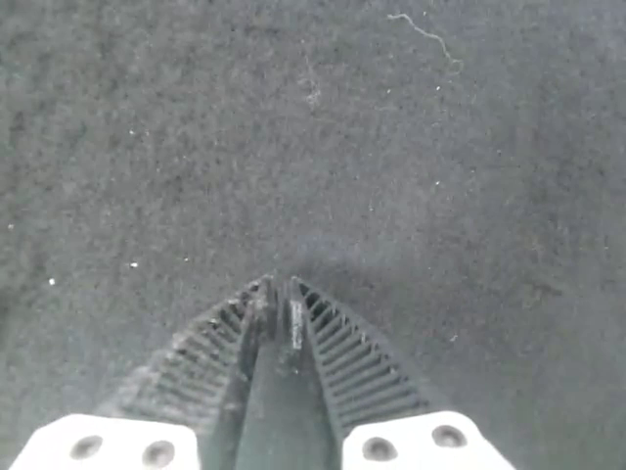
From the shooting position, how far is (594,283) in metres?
0.156

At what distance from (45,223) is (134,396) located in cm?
8.6

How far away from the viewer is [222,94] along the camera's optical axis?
0.153 m

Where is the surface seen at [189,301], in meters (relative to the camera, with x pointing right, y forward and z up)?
(-0.037, 0.140, -0.022)

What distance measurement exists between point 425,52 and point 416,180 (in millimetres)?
46

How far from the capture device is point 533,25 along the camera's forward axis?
0.162 m

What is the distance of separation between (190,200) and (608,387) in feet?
0.518

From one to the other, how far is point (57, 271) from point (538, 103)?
0.578 feet

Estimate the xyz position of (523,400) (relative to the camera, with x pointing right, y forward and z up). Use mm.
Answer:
(74, 152, -58)

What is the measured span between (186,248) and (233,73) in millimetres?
62

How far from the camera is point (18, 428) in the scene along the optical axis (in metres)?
0.137

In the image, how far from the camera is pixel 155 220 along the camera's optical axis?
148 millimetres

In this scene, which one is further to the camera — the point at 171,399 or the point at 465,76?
the point at 465,76

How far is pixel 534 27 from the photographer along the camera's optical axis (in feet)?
0.533

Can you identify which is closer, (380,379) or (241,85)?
(380,379)

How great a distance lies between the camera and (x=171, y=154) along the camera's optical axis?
150mm

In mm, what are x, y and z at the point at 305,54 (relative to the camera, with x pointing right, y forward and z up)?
(-1, 156, 62)

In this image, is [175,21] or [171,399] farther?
[175,21]

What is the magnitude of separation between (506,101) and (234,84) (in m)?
0.097

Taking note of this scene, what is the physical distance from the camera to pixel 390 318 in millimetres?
147

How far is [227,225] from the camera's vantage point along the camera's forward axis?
0.151 metres
